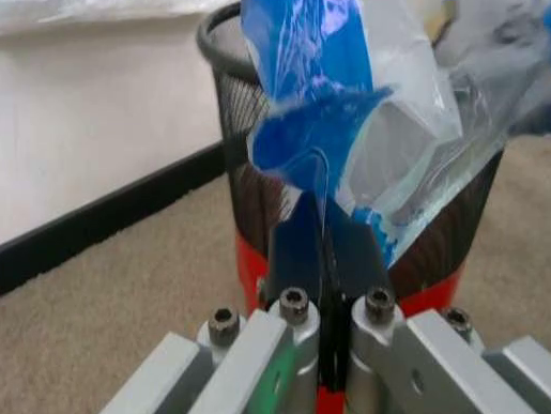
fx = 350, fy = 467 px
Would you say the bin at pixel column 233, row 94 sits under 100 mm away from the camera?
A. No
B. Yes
A. No
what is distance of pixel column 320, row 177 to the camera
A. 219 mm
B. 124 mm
B. 124 mm
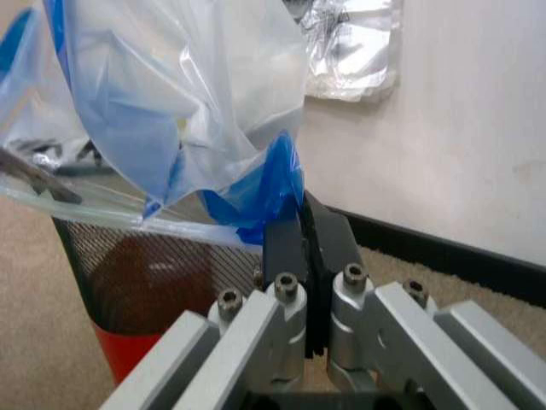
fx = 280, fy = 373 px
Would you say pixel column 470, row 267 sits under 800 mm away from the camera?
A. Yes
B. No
A. Yes
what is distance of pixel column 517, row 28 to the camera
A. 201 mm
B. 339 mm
B. 339 mm
